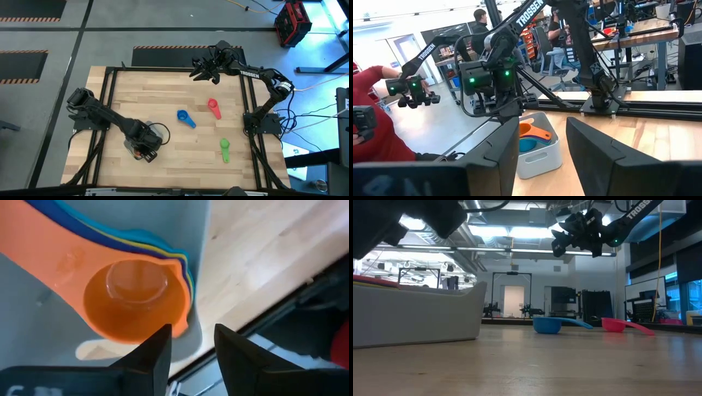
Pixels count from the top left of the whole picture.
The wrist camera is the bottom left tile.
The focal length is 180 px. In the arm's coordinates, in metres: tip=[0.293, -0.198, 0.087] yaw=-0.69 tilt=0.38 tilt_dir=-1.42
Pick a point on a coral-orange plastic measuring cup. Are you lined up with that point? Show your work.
Coral-orange plastic measuring cup: at (133, 301)
Spot straight below the gripper: (163, 275)
Error right in the picture: about -0.032 m
Error up in the picture: about -0.026 m
Picture right, in the arm's axes = (cos(yaw), sin(yaw)) = (cos(-0.69), sin(-0.69)) = (0.771, -0.637)
Picture up, in the arm's axes = (-sin(yaw), cos(yaw)) = (0.637, 0.771)
Move = error right * picture right + error up * picture up = -0.032 * (0.771, -0.637) + (-0.026) * (0.637, 0.771) = (-0.041, 0.000) m
Goal = tip + move = (0.293, -0.198) + (-0.041, 0.000) = (0.252, -0.198) m
Distance to move = sqrt((-0.041)^2 + 0.000^2) = 0.041 m
Lined up (within 0.02 m)? 0.041 >= 0.02, so no
